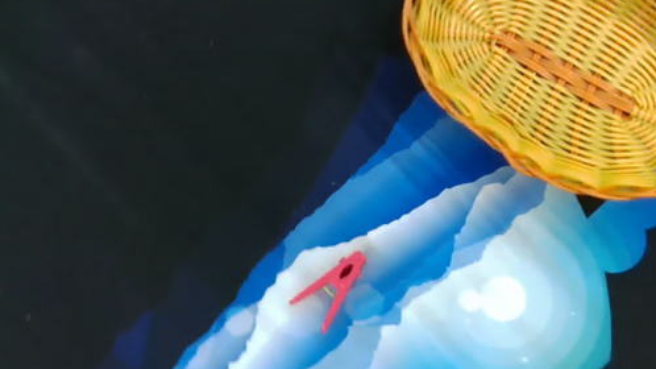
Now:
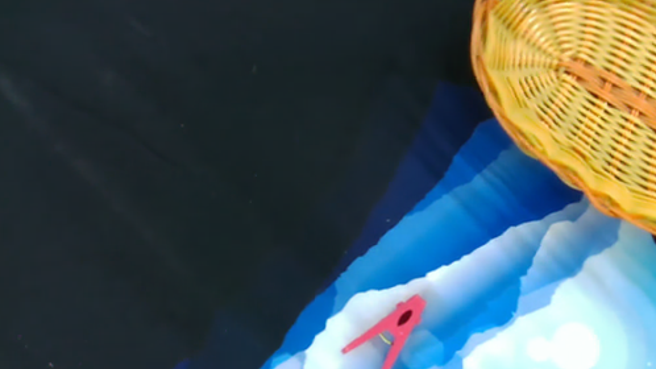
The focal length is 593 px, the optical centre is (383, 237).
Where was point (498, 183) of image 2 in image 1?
[435, 149]
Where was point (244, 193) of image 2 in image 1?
[199, 158]
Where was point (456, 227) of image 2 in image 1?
[396, 189]
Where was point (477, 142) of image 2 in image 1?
[416, 112]
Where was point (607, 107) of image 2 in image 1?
[536, 77]
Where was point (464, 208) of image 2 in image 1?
[403, 172]
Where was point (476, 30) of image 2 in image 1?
[407, 4]
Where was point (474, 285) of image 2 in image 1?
[413, 242]
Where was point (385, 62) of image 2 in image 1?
[330, 35]
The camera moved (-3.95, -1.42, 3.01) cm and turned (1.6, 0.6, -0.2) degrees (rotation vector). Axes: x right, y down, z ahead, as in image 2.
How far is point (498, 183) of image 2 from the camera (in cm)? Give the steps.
In image 1: (435, 149)
Lens distortion: small
Without the rotation = (435, 149) rotated by (-1.6, -0.6, 0.2) degrees = (429, 166)
Shift in x = 429 - 498 = -69 px
Pixels from centre = 429 - 383 = 46 px
Depth = (focal length * move right - pixels from centre * move ahead) / shift = (593 * (-3.95) - 46 * 3.01) / (-69) = (-2342.35 - 138.46) / (-69) = -2480.81 / (-69) = 36.0 cm
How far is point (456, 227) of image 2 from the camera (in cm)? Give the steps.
In image 1: (396, 189)
Lens distortion: small
Without the rotation = (396, 189) rotated by (-1.6, -0.6, 0.2) degrees = (390, 206)
Shift in x = 390 - 456 = -66 px
Pixels from centre = 390 - 383 = 7 px
Depth = (focal length * move right - pixels from centre * move ahead) / shift = (593 * (-3.95) - 7 * 3.01) / (-66) = (-2342.35 - 21.07) / (-66) = -2363.42 / (-66) = 35.8 cm
